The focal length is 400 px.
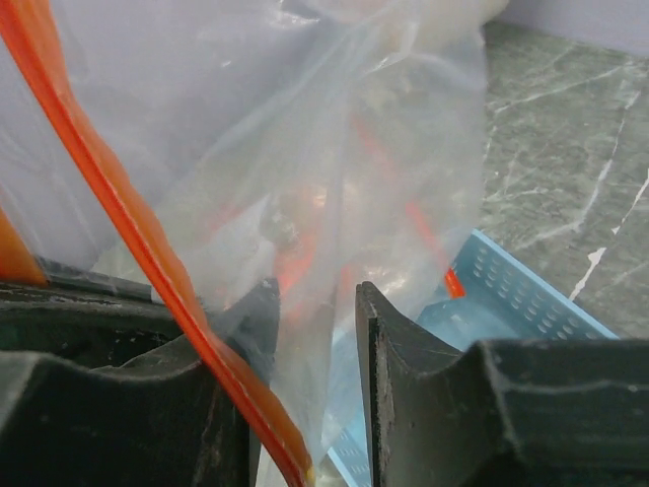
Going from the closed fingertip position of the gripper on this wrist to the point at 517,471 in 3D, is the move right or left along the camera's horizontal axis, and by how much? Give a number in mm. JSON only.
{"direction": "right", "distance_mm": 20}

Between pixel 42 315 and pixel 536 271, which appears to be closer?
pixel 42 315

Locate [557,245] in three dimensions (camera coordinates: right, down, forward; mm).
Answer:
(229, 4, 403)

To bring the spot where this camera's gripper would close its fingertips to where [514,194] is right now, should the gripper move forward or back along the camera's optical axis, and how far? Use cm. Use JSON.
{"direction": "forward", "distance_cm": 29.3}

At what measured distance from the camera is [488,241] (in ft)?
1.10

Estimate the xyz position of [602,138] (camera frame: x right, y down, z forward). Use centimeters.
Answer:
(30.8, -11.6, 44.9)

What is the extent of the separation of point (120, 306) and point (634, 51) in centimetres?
63.7

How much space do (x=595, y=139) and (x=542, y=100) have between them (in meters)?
0.08

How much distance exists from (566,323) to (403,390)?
297 mm

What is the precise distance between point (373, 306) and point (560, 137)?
17.87 inches

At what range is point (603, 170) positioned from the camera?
1.408 ft

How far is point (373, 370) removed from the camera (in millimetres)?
111

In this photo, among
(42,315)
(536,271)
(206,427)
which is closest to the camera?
(206,427)

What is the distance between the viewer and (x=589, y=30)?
1.677ft

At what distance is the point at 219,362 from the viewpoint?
7.4cm

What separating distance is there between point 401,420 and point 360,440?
12.57 inches

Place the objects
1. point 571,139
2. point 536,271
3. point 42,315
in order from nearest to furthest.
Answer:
1. point 42,315
2. point 536,271
3. point 571,139

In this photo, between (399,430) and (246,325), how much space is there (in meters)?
0.04

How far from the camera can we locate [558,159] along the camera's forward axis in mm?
449

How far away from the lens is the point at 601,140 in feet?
1.47

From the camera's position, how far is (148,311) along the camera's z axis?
10.0cm

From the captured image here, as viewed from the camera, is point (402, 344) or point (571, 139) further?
point (571, 139)

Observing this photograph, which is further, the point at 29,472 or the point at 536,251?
the point at 536,251

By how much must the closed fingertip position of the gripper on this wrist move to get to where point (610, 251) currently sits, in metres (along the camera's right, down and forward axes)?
(0.277, -0.007, 0.238)

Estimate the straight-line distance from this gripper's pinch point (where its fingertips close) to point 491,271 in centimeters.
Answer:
25.5

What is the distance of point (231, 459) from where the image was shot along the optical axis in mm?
82

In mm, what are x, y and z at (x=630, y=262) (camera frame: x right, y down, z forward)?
(286, 21, 378)
